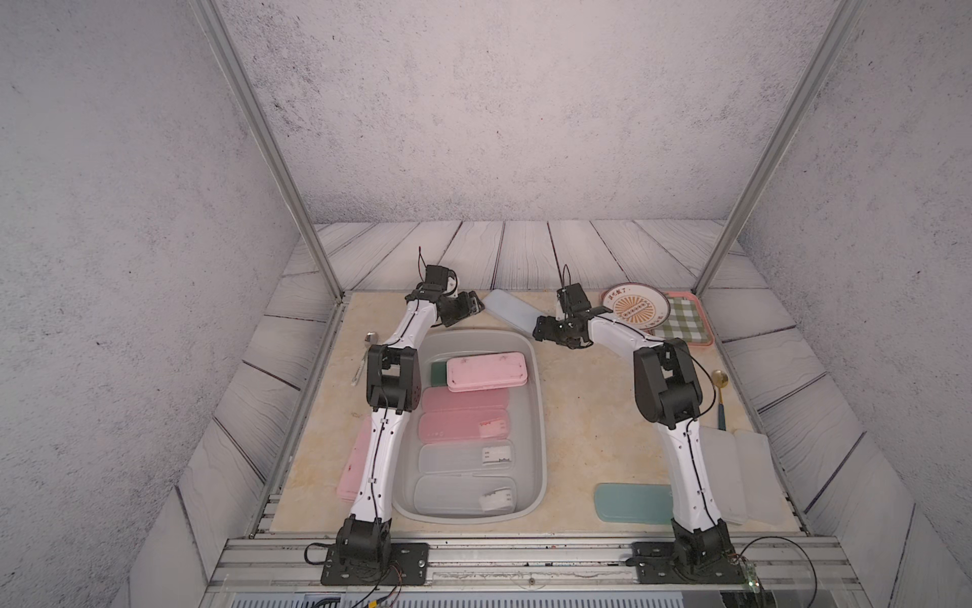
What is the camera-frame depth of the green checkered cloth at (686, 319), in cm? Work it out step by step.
Opposite edges: (667, 319), (704, 319)
Actual size: about 10.8 cm
Size in pixels = 704 - 667 = 37 px
Focal length: about 380 px
Depth = focal length * actual size / size in pixels = 380 * 10.8 / 37 = 110.9 cm
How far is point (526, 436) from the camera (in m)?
0.909
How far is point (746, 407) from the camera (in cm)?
102.3
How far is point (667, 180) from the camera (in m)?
0.985
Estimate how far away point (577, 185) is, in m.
0.999
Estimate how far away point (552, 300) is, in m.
1.228
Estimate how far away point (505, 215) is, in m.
1.067
